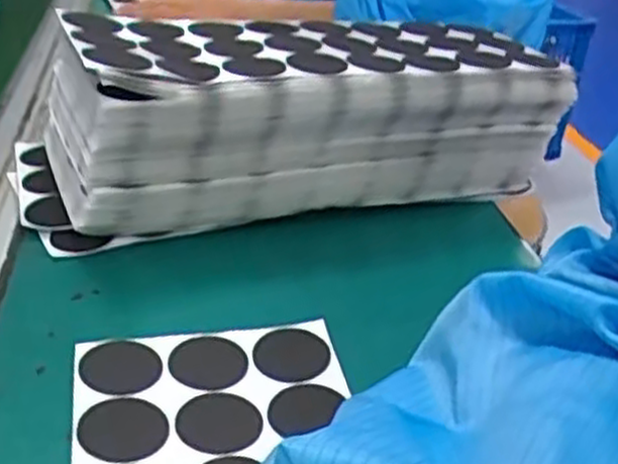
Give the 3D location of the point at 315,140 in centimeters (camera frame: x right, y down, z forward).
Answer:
(0.4, -5.2, 45.4)

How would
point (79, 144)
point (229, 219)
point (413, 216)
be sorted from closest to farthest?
point (79, 144)
point (229, 219)
point (413, 216)

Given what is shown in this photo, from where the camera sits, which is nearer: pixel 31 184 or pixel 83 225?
pixel 83 225

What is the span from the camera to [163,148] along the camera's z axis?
1.360 ft

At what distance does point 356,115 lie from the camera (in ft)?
1.50

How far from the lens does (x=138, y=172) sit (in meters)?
0.42

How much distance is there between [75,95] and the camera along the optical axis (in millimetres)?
453

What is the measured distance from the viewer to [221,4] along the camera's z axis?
2.614 ft

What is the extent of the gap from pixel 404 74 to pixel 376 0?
32.4cm

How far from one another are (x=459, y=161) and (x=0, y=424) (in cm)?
31.9

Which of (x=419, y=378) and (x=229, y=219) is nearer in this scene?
(x=419, y=378)

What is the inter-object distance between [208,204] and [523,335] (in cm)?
20.6

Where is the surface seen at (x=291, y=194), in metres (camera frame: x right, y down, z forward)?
(-0.010, -0.022, 0.472)

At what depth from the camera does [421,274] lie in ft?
1.51

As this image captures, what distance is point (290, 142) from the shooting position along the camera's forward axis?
0.45 m

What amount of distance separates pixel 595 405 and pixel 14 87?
557 millimetres

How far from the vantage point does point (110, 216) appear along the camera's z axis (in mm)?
429

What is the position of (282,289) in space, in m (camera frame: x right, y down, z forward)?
(-0.014, 0.031, 0.429)

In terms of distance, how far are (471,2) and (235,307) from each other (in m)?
0.43

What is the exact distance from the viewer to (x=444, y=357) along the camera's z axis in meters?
0.33

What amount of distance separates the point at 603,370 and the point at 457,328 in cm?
6.9

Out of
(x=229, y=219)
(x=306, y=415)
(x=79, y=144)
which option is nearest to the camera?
(x=306, y=415)

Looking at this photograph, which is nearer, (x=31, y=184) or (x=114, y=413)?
(x=114, y=413)
